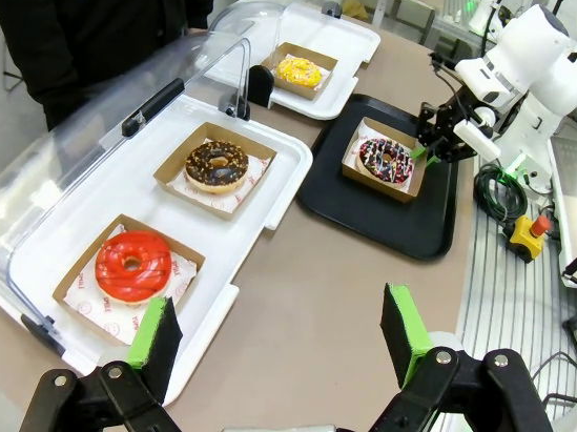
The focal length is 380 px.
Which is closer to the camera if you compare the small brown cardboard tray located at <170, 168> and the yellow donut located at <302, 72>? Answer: small brown cardboard tray
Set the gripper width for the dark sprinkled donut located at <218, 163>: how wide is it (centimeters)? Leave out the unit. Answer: 9
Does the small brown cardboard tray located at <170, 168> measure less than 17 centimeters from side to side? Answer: Yes.
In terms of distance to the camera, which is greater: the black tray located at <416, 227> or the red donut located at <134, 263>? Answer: black tray
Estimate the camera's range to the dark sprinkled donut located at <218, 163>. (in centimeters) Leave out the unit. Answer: 54
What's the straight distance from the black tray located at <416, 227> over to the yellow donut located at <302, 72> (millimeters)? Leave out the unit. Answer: 373
